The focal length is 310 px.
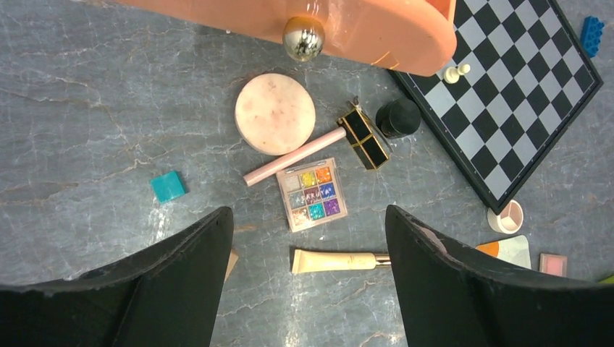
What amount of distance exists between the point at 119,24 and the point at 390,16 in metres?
0.292

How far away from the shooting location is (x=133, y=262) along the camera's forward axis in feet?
0.274

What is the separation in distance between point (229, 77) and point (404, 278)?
295mm

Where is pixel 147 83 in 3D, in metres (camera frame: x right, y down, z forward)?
(-0.167, -0.093, 0.316)

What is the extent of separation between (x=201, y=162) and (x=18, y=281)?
0.620 feet

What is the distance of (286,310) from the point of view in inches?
13.77

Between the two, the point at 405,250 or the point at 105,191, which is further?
the point at 105,191

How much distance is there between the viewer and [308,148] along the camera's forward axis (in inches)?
13.90

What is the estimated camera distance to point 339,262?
355 millimetres

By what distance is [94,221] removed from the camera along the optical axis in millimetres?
296

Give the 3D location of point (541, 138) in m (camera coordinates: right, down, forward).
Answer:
(0.340, -0.053, 0.457)

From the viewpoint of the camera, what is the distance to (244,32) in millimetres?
185

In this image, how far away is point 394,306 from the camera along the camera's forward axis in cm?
39.2

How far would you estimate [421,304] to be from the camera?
99 millimetres

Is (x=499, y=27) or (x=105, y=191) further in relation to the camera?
(x=499, y=27)

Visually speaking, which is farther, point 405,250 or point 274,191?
point 274,191

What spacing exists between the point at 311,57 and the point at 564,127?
1.599 feet

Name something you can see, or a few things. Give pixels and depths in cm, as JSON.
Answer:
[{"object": "cream tube", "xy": [337, 261], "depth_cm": 35.4}, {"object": "round peach compact", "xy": [275, 113], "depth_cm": 34.2}, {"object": "pink stick", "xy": [295, 156], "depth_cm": 34.9}, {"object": "counter", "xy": [87, 108], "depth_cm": 29.8}, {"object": "multicolour eyeshadow palette", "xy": [311, 194], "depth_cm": 35.8}]
